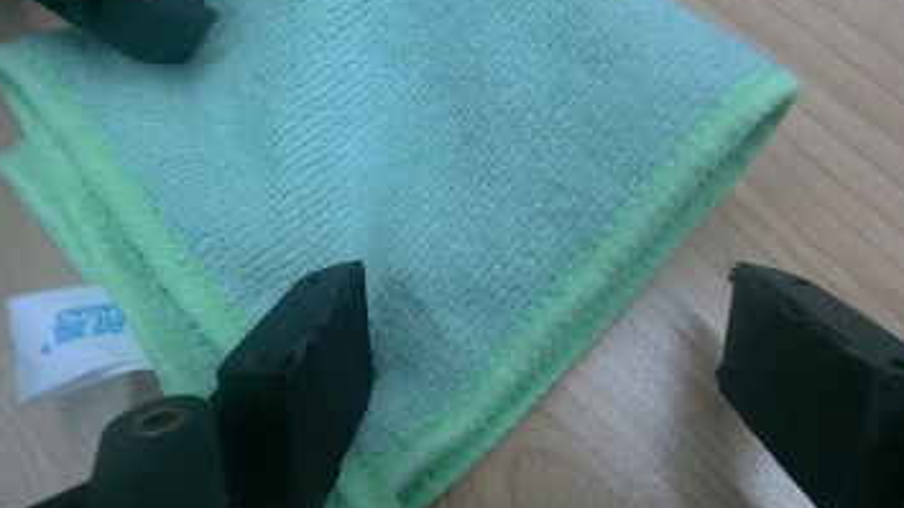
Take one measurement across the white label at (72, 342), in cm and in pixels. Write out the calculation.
Actual size ≈ 1.6 cm
Edges: (58, 290), (82, 379)
Size in pixels = √((82 - 58)² + (379 - 290)²) = 92 px
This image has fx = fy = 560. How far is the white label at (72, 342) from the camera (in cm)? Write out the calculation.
Distance = focal length · actual size / size in pixels = 560 · 1.6 / 92 = 9.7 cm
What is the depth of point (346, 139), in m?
0.10
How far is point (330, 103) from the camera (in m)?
0.10
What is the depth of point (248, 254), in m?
0.09
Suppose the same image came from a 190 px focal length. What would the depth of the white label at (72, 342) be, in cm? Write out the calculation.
Distance = focal length · actual size / size in pixels = 190 · 1.6 / 92 = 3.3 cm
